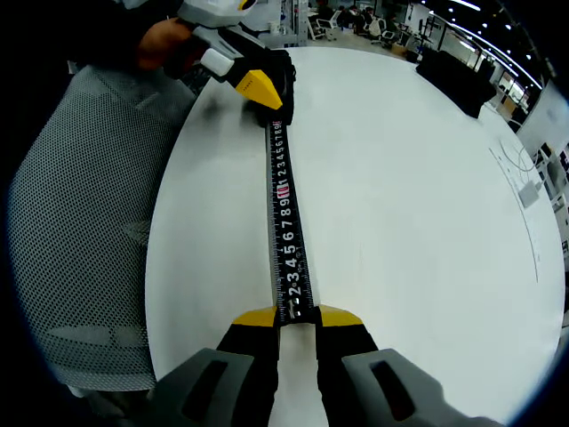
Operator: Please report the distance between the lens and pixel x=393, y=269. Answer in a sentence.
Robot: In camera coordinates, pixel x=393, y=269 has a depth of 13.2 centimeters.
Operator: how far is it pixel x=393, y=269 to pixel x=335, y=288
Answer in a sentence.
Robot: The direct distance between pixel x=393, y=269 and pixel x=335, y=288 works out to 5.0 centimeters.
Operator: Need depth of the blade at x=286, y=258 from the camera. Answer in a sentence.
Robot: From the look of it, the blade at x=286, y=258 is 13.0 centimeters from the camera.
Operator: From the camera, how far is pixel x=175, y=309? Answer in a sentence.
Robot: Pixel x=175, y=309 lies at roughly 12.3 centimeters from the camera.
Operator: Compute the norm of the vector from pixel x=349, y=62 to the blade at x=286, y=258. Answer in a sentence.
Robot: The estimated distance from the blade at x=286, y=258 to pixel x=349, y=62 is 45.7 centimeters.
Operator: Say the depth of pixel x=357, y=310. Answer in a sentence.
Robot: Measured from the camera, pixel x=357, y=310 is 12.0 centimeters away.
